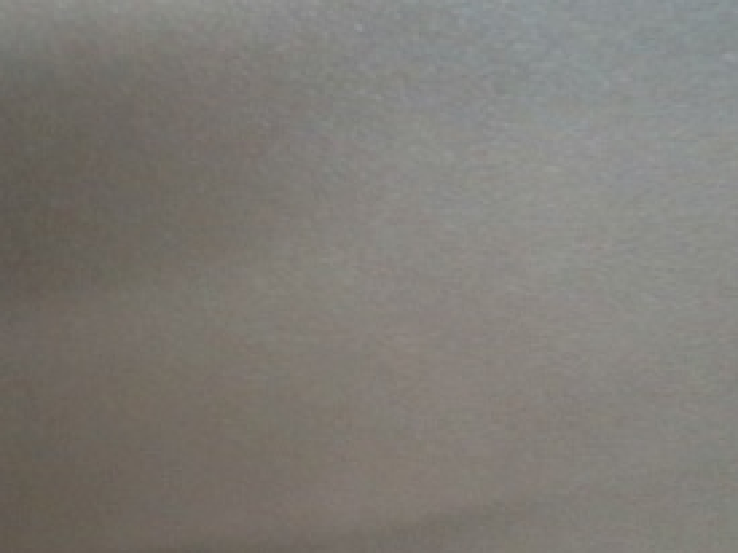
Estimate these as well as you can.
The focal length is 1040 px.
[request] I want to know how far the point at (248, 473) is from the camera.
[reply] 14.5 cm.
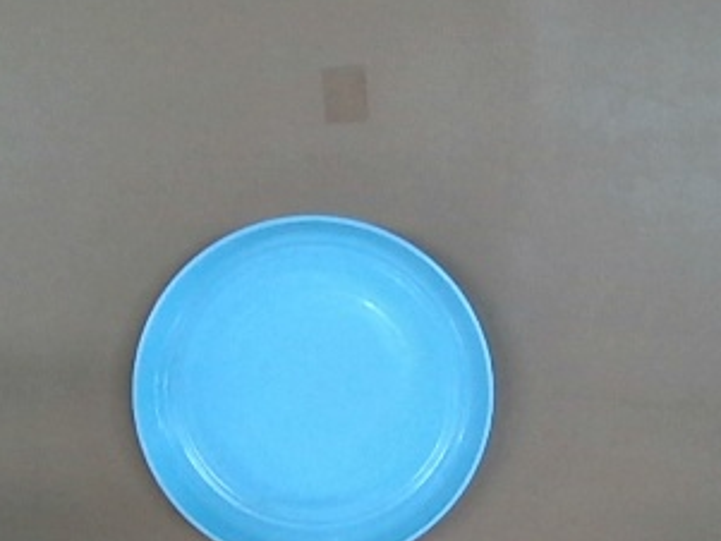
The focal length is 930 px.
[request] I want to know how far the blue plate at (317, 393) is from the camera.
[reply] 52.5 cm.
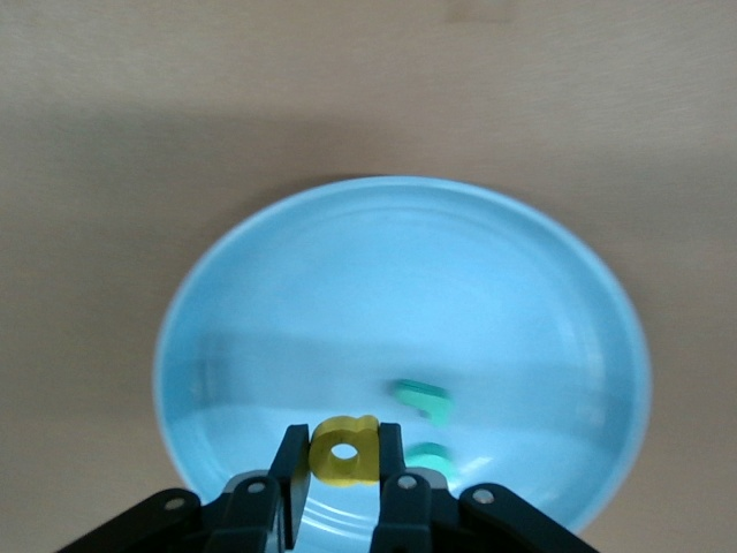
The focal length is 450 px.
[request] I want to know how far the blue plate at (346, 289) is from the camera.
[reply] 18.4 cm.
